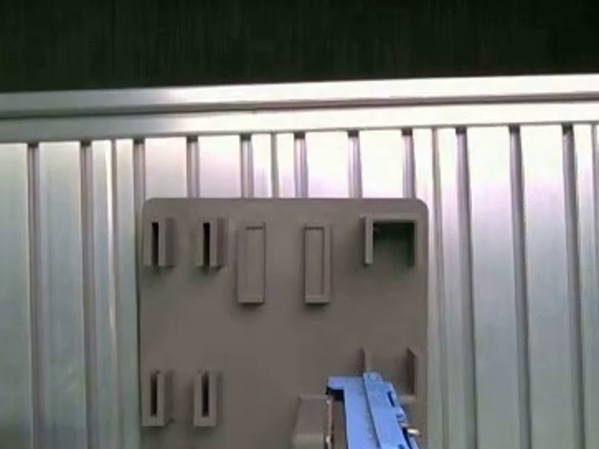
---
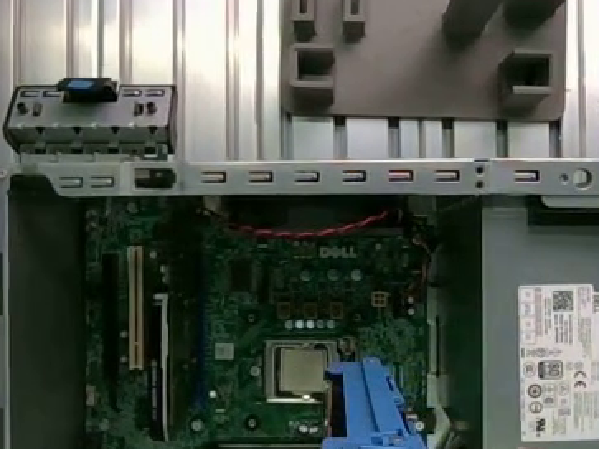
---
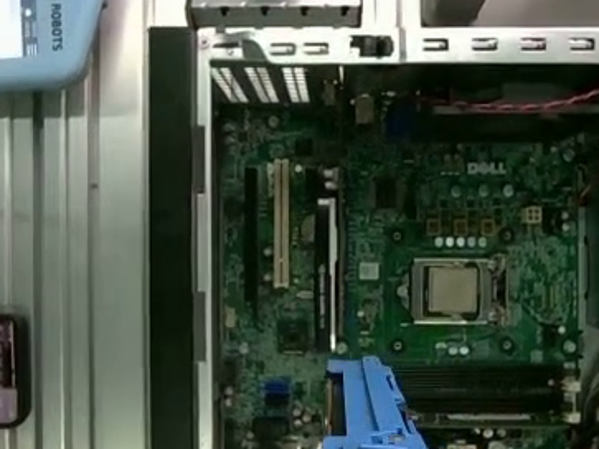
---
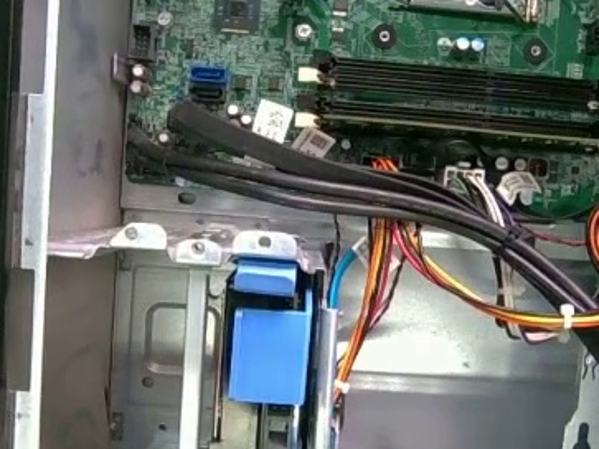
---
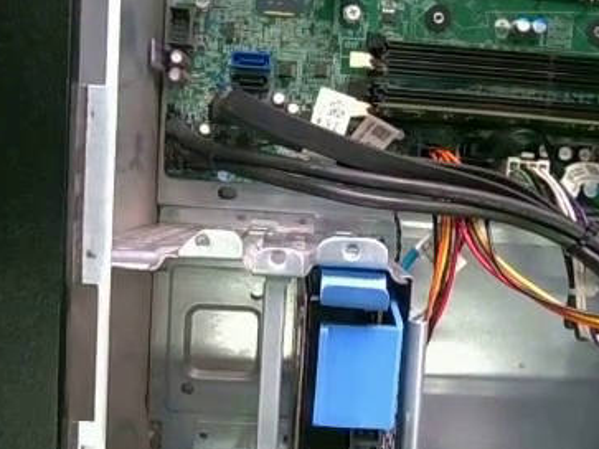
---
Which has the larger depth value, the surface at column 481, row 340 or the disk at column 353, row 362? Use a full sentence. For the surface at column 481, row 340 versus the disk at column 353, row 362, the deeper object is the surface at column 481, row 340.
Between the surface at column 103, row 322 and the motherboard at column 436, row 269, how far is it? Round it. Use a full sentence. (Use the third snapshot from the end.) The real-world distance between the motherboard at column 436, row 269 and the surface at column 103, row 322 is approximately 24cm.
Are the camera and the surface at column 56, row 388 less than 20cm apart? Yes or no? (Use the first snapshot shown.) No
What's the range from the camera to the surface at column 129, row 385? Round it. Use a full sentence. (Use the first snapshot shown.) The range from the camera to the surface at column 129, row 385 is 48cm.
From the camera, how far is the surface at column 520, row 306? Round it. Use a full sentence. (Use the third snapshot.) The camera sees the surface at column 520, row 306 at a depth of 44cm.
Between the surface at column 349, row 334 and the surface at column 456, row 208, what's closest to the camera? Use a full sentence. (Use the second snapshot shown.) Of the surface at column 349, row 334 and the surface at column 456, row 208, the camera is closer to the surface at column 456, row 208.
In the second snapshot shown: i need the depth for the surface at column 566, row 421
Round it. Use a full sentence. The camera depth at the surface at column 566, row 421 is 31cm.
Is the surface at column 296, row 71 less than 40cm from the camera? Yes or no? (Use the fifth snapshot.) Yes
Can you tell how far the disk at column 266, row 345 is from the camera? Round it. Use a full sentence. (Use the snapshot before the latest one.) The camera's distance to the disk at column 266, row 345 comes out to 18cm.
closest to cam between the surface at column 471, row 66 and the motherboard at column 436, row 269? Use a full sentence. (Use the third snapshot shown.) Out of the surface at column 471, row 66 and the motherboard at column 436, row 269, closest to the camera is the surface at column 471, row 66.
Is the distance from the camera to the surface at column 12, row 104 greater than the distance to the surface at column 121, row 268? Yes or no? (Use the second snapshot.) No
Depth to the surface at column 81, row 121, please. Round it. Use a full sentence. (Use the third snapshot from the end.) The distance between the lens and the surface at column 81, row 121 is 47cm.
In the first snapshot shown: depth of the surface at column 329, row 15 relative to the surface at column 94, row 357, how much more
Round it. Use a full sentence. From the camera, the surface at column 329, row 15 is more distant than the surface at column 94, row 357 by 84cm.
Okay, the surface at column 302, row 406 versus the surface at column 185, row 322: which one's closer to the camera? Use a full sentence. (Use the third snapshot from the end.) Between the surface at column 302, row 406 and the surface at column 185, row 322, the lens is nearest to the surface at column 185, row 322.
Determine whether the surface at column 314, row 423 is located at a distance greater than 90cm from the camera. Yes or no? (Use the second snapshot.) No
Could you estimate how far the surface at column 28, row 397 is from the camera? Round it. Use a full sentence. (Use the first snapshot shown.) Measured from the camera, the surface at column 28, row 397 is 49cm away.
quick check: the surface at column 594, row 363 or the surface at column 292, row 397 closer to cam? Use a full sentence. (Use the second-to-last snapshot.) When the surface at column 594, row 363 and the surface at column 292, row 397 are compared by distance to the camera, the closer is the surface at column 292, row 397.
